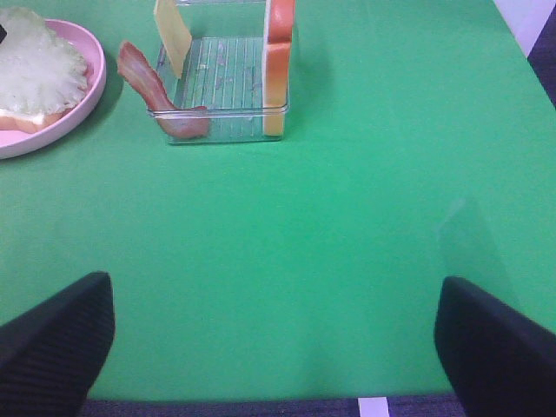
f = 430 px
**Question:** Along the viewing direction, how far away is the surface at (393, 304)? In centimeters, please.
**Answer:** ~32 cm

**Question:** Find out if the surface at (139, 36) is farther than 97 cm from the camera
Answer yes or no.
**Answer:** No

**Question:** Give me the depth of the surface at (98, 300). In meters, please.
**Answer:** ~0.11 m

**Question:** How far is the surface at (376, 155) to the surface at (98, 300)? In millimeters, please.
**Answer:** ~333 mm

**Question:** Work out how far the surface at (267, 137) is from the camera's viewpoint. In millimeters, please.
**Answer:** ~422 mm

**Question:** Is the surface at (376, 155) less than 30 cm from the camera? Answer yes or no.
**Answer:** No

